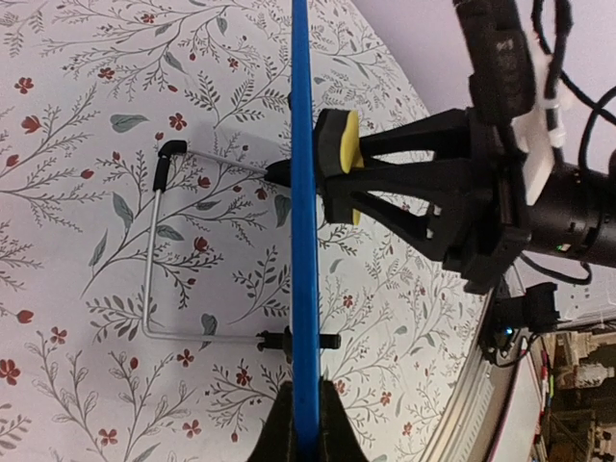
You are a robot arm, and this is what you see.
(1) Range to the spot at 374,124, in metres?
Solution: 0.450 m
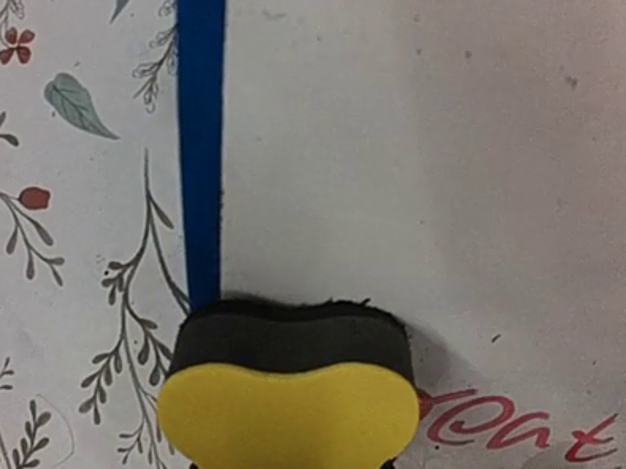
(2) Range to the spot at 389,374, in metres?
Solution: 0.072 m
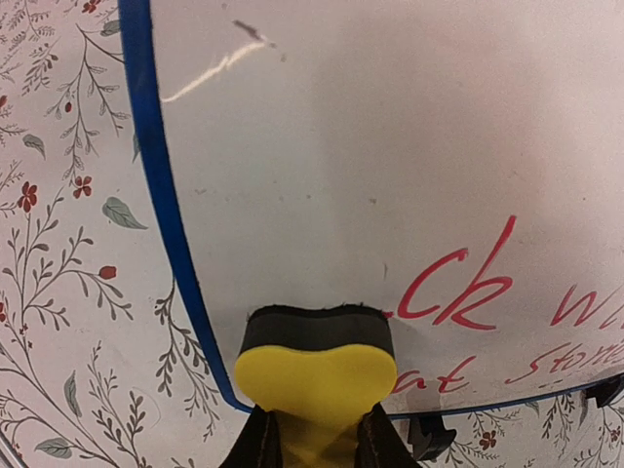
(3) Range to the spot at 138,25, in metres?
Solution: 0.040 m
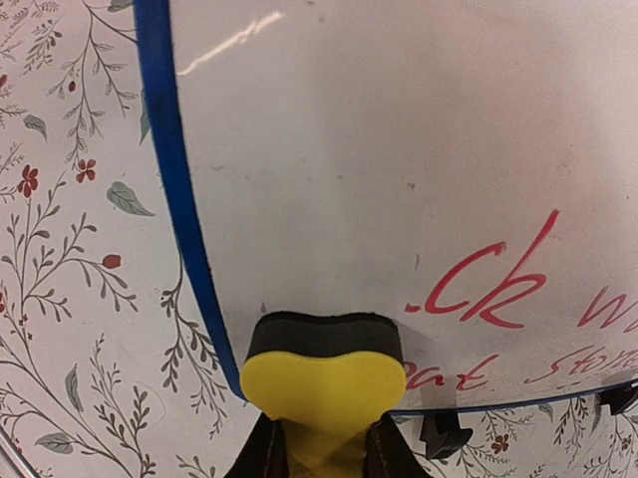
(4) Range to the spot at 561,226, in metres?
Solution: 0.060 m
